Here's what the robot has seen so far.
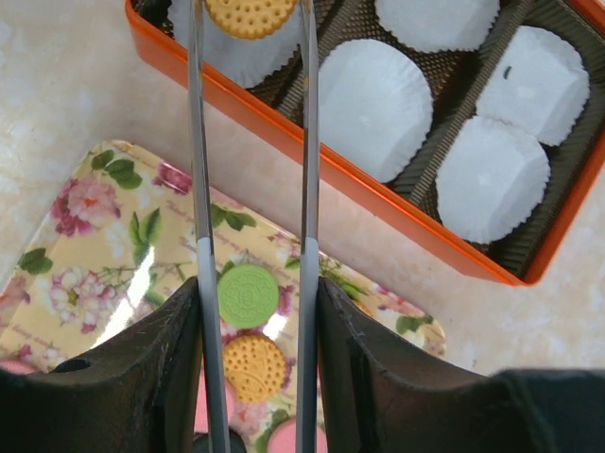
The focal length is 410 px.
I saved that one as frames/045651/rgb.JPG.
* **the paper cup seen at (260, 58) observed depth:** 28 cm.
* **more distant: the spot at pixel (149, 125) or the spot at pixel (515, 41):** The spot at pixel (515, 41).
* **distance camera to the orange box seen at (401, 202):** 27 cm.
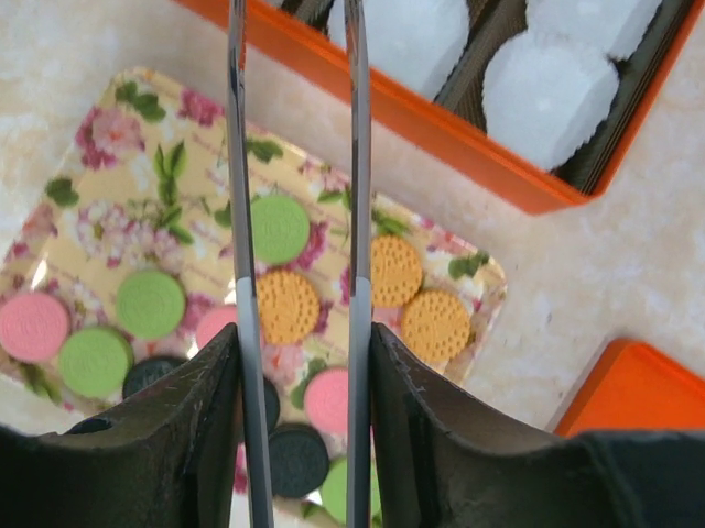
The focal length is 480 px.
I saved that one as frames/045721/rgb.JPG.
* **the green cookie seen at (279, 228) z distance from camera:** 31 cm.
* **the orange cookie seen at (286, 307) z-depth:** 30 cm.
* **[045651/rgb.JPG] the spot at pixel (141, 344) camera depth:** 8 cm.
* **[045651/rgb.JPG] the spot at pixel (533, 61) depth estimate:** 35 cm.
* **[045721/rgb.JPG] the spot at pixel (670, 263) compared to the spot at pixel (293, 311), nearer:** The spot at pixel (293, 311).
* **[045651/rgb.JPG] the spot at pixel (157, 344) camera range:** 8 cm.
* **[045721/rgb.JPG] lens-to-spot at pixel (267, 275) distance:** 30 cm.
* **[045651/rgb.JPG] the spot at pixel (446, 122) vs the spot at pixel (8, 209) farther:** The spot at pixel (446, 122).
